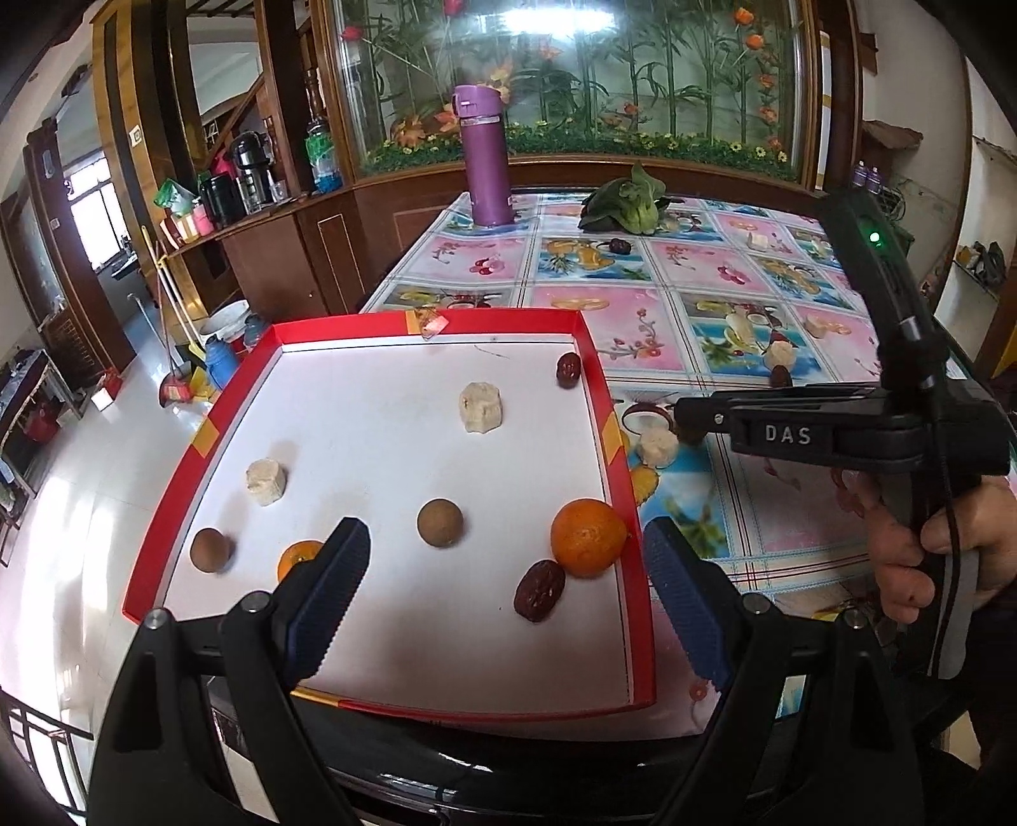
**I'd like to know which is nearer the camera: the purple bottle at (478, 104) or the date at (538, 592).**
The date is the nearer one.

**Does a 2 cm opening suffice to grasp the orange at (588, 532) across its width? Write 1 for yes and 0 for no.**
0

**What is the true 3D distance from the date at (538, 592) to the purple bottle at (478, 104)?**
About 55.6 cm apart.

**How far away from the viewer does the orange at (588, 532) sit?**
Around 15.2 cm.

